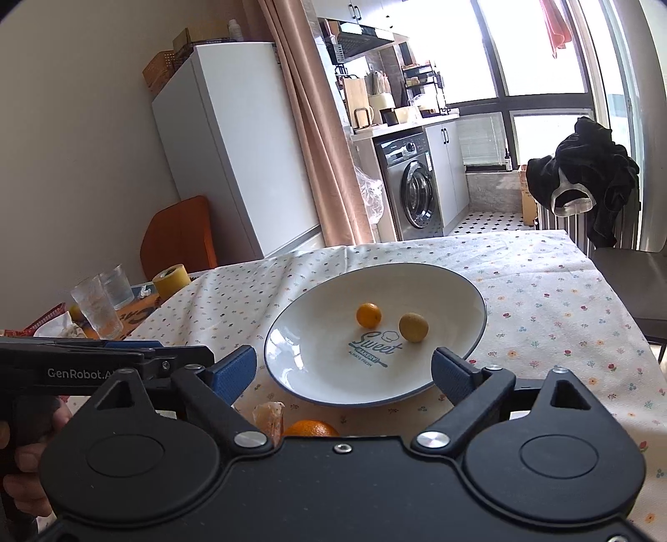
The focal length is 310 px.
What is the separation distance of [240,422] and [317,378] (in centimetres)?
21.2

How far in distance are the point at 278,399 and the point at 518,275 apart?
0.298m

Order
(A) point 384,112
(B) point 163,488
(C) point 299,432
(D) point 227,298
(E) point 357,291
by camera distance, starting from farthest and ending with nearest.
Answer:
(A) point 384,112, (D) point 227,298, (E) point 357,291, (C) point 299,432, (B) point 163,488

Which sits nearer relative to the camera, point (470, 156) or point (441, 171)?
point (441, 171)

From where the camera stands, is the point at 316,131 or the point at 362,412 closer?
the point at 362,412

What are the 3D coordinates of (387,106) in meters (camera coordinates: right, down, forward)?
(0.312, -1.178, 1.932)

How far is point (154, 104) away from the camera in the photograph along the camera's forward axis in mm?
1097

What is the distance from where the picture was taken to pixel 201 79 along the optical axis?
0.850 metres

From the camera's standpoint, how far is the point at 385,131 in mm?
1582

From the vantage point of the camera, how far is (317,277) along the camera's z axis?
0.480 m

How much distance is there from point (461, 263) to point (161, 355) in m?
0.370

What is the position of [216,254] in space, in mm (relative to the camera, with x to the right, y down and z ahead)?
(-523, -84, 1216)

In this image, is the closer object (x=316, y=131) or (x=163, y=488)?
(x=163, y=488)

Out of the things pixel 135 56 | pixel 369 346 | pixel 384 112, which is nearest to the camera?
pixel 369 346

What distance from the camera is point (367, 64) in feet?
7.773

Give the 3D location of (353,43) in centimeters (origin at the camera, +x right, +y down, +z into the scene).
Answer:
(7.4, -158.0, 169.6)

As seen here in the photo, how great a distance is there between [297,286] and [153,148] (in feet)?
4.154

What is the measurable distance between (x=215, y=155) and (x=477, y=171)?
2305mm

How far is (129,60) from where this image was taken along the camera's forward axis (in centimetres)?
96.5

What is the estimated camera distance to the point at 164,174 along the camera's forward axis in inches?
49.56

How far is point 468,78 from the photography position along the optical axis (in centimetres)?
214.9

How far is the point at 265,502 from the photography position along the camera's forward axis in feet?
0.130

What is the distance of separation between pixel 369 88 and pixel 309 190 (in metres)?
1.577
